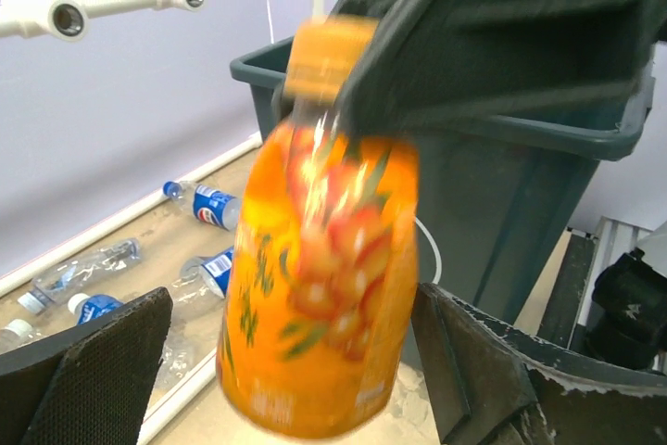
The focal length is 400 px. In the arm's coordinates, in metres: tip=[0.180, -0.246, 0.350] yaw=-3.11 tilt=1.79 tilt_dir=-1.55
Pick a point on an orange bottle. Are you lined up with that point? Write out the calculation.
Orange bottle: pixel (321, 289)
Going straight down, the gripper lands at: (297, 290)
Gap right in the image ≈ 0.010 m
Gap up in the image ≈ -0.032 m
Image right, in the arm's axes = (cos(yaw), sin(yaw)) = (cos(-3.11), sin(-3.11)) = (-1.000, -0.032)
Image up, in the arm's axes = (-sin(yaw), cos(yaw)) = (0.032, -1.000)
Move = gap right · image right + gap up · image up = 0.010 · (-1.000, -0.032) + (-0.032) · (0.032, -1.000) = (-0.011, 0.032) m
New position = tip + move = (0.180, -0.246) + (-0.011, 0.032) = (0.169, -0.214) m
Length of the move = √((-0.011)² + 0.032²) = 0.034 m
Lined up (within 0.02 m)? 0.034 ≥ 0.02, so no
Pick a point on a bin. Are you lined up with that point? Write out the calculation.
Bin: pixel (509, 166)
Going straight down, the gripper lands at: (297, 290)
Gap right in the image ≈ 0.132 m
Gap up in the image ≈ 0.130 m
Image right, in the arm's axes = (cos(yaw), sin(yaw)) = (cos(-3.11), sin(-3.11)) = (-1.000, -0.032)
Image up, in the arm's axes = (-sin(yaw), cos(yaw)) = (0.032, -1.000)
Move = gap right · image right + gap up · image up = 0.132 · (-1.000, -0.032) + 0.130 · (0.032, -1.000) = (-0.128, -0.134) m
New position = tip + move = (0.180, -0.246) + (-0.128, -0.134) = (0.052, -0.380) m
Length of the move = √((-0.128)² + (-0.134)²) = 0.185 m
Lined up (within 0.02 m)? 0.185 ≥ 0.02, so no
